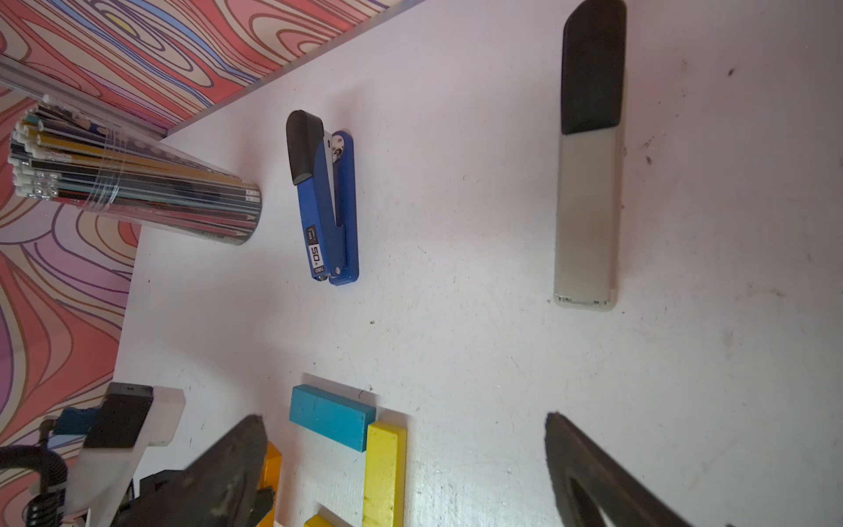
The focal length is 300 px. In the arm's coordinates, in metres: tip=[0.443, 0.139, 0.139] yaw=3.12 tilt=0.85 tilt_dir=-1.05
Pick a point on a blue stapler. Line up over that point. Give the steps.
Blue stapler: at (320, 152)
Spot straight below the gripper: (508, 383)
Offset right in the picture: about -0.149 m
Offset up in the picture: about 0.187 m
Picture right, in the arm's axes = (cos(yaw), sin(yaw)) = (cos(3.12), sin(3.12)) = (-1.000, 0.022)
Picture up, in the arm's axes = (-sin(yaw), cos(yaw)) = (-0.022, -1.000)
Move = offset right * picture right + offset up * picture up = -0.149 * (-1.000, 0.022) + 0.187 * (-0.022, -1.000) = (0.145, -0.190) m
New position = tip + move = (0.443, 0.139) + (0.145, -0.190) = (0.588, -0.051) m
Length of the move = sqrt(0.145^2 + (-0.190)^2) = 0.239 m
Lined up already (within 0.02 m)? 0.239 >= 0.02, so no
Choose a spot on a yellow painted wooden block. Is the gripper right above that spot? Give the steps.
Yellow painted wooden block: at (387, 436)
Spot straight below the gripper: (508, 383)
Offset right in the picture: about -0.090 m
Offset up in the picture: about -0.040 m
Picture right, in the arm's axes = (cos(yaw), sin(yaw)) = (cos(3.12), sin(3.12)) = (-1.000, 0.022)
Picture up, in the arm's axes = (-sin(yaw), cos(yaw)) = (-0.022, -1.000)
Move = offset right * picture right + offset up * picture up = -0.090 * (-1.000, 0.022) + (-0.040) * (-0.022, -1.000) = (0.091, 0.038) m
New position = tip + move = (0.443, 0.139) + (0.091, 0.038) = (0.534, 0.177) m
Length of the move = sqrt(0.091^2 + 0.038^2) = 0.099 m
Lined up (within 0.02 m)? 0.099 >= 0.02, so no
